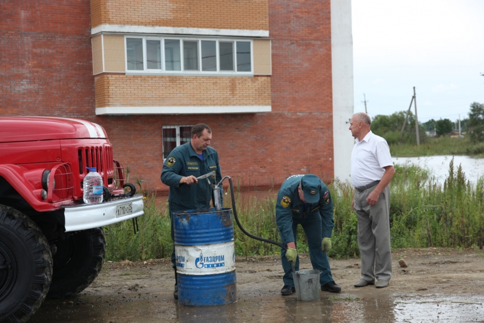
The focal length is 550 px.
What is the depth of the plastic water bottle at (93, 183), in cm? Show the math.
Edges: (93, 167), (92, 203)
Real size ≈ 34.0 cm
Apparent size = √((93 - 92)² + (203 - 167)²) = 36 px
Distance from the camera = focal length × real size / apparent size = 550 × 34.0 / 36 = 519.4 cm
